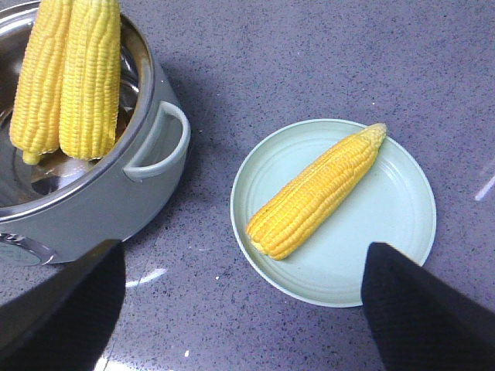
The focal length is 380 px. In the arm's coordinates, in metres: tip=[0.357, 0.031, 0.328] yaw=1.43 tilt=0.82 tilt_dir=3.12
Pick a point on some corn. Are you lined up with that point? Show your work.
Corn: at (284, 223)
Where the gripper would land if it went straight down: (275, 328)
Gap right in the image ≈ 0.012 m
Gap up in the image ≈ 0.085 m
Image right, in the arm's axes = (cos(yaw), sin(yaw)) = (cos(1.43), sin(1.43)) = (0.140, 0.990)
Image up, in the arm's axes = (-sin(yaw), cos(yaw)) = (-0.990, 0.140)
Move = gap right × image right + gap up × image up = 0.012 × (0.140, 0.990) + 0.085 × (-0.990, 0.140) = (-0.082, 0.024) m
Goal = tip + move = (0.357, 0.031) + (-0.082, 0.024) = (0.275, 0.055) m
Length of the move = √((-0.082)² + 0.024²) = 0.085 m
Lined up (within 0.02 m)? 0.085 ≥ 0.02, so no
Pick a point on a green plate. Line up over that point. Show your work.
Green plate: at (389, 209)
Where the gripper would land if it went straight down: (275, 328)
Gap right in the image ≈ 0.118 m
Gap up in the image ≈ 0.111 m
Image right, in the arm's axes = (cos(yaw), sin(yaw)) = (cos(1.43), sin(1.43)) = (0.140, 0.990)
Image up, in the arm's axes = (-sin(yaw), cos(yaw)) = (-0.990, 0.140)
Move = gap right × image right + gap up × image up = 0.118 × (0.140, 0.990) + 0.111 × (-0.990, 0.140) = (-0.093, 0.132) m
Goal = tip + move = (0.357, 0.031) + (-0.093, 0.132) = (0.264, 0.163) m
Length of the move = √((-0.093)² + 0.132²) = 0.161 m
Lined up before the move (within 0.02 m)? 0.161 ≥ 0.02, so no
